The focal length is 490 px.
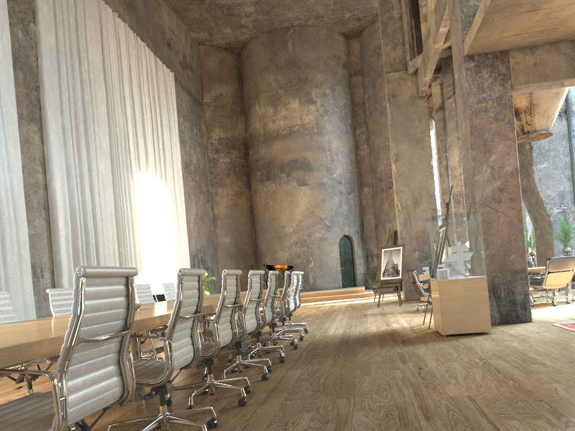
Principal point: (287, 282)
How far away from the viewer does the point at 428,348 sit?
18.0 feet

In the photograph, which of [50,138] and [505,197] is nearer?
[505,197]

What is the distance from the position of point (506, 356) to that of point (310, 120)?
1794 centimetres

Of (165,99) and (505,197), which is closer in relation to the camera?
(505,197)

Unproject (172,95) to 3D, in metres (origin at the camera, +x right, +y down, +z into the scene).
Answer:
(-4.09, -6.64, 17.57)

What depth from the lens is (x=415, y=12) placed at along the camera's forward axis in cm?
1496

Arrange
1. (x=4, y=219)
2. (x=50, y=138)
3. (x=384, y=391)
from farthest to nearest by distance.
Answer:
(x=50, y=138), (x=4, y=219), (x=384, y=391)

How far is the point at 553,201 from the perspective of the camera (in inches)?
507

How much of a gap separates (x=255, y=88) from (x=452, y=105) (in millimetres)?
11201

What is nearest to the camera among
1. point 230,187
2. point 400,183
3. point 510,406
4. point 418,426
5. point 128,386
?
point 128,386

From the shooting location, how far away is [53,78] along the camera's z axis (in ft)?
34.5

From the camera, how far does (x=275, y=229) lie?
70.2 ft

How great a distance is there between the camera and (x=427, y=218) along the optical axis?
13.9 meters

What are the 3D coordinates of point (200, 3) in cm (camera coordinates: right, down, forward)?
(-327, -1049, 1857)

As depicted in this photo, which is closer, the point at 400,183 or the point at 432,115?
the point at 400,183

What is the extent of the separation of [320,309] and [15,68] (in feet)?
29.3

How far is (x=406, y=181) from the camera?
13.9 metres

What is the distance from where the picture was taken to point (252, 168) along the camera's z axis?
73.5ft

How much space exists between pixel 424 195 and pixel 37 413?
13167 millimetres

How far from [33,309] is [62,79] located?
5188 mm

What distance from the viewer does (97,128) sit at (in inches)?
478

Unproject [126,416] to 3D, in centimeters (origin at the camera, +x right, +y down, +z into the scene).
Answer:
(-120, 100, 367)

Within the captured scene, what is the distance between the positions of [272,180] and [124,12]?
872 cm
